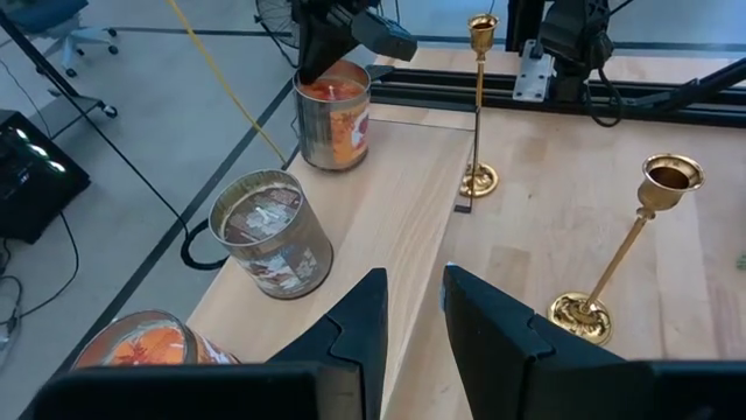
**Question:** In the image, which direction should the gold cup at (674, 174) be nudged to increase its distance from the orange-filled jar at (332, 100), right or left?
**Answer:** right

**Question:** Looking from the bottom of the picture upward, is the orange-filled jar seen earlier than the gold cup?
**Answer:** no

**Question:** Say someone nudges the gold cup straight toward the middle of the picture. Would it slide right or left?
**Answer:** left

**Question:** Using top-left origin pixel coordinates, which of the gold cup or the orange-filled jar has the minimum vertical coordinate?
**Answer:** the orange-filled jar

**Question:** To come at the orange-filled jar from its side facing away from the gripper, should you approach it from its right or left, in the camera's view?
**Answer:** left

